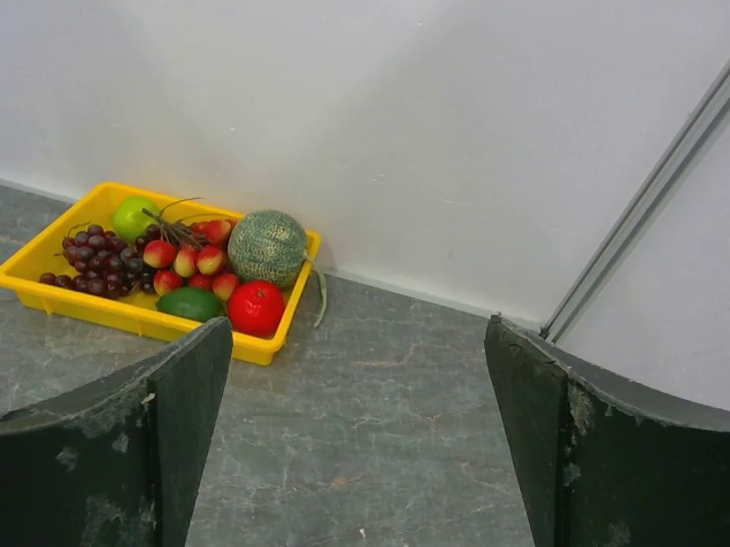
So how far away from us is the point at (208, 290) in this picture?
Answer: 0.630m
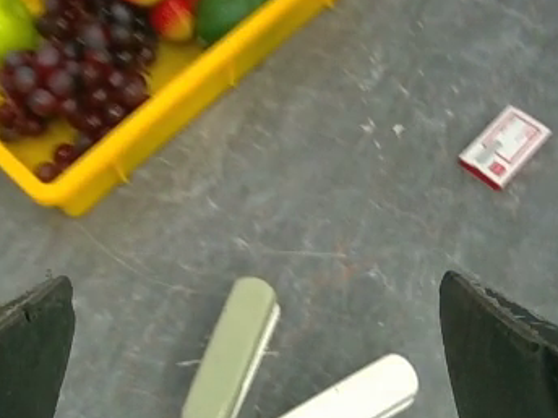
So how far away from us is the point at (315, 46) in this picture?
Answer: 0.573m
